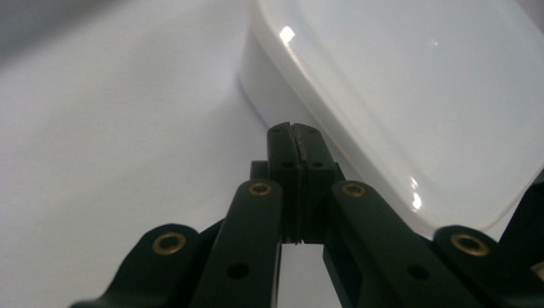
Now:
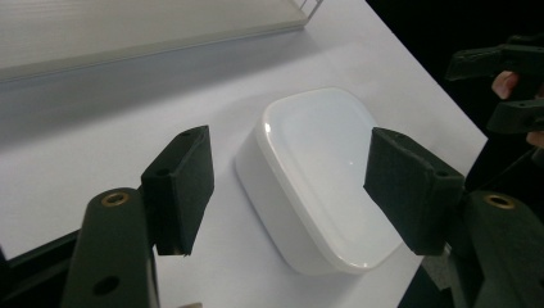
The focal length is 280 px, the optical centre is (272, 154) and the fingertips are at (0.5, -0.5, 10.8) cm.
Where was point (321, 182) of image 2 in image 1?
[380, 86]
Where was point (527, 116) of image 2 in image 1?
out of view
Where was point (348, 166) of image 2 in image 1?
[428, 48]
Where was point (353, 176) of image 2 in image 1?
[439, 63]
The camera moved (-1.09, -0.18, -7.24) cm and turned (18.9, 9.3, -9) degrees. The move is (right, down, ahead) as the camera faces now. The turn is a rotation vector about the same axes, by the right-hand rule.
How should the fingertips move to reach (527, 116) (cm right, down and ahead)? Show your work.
In image 1: out of view, so can't triangulate
Depth ≈ 19.1 cm
Right of the camera ≈ 17.7 cm
Down from the camera ≈ -2.6 cm
Offset = (right, down, depth) - fingertips = (17.7, -2.6, 19.1) - (0.5, -0.5, 10.8) = (17.2, -2.1, 8.3) cm
Is that point where the fingertips would close? no
